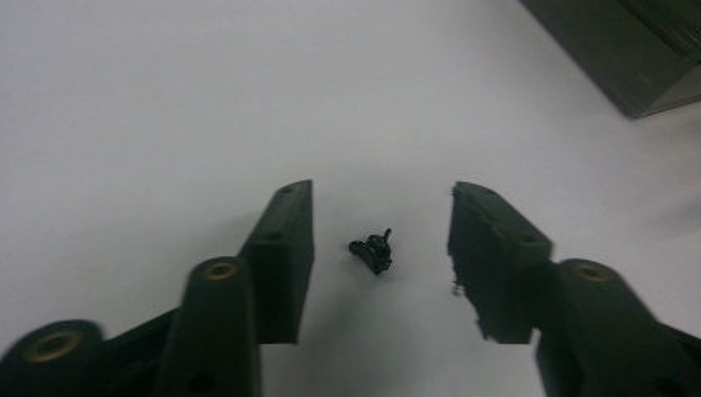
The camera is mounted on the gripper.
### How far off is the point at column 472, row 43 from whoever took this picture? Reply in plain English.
I'd estimate 0.195 meters.

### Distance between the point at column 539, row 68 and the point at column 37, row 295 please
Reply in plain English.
Around 0.238 meters, point to point.

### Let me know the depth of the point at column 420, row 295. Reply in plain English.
Roughly 0.126 meters.

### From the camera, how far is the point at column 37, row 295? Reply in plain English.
Around 0.116 meters.

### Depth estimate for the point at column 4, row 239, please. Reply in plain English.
It's 0.125 meters away.

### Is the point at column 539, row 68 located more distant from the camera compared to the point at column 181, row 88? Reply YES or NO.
YES

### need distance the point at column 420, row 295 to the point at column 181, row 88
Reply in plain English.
About 0.138 meters.

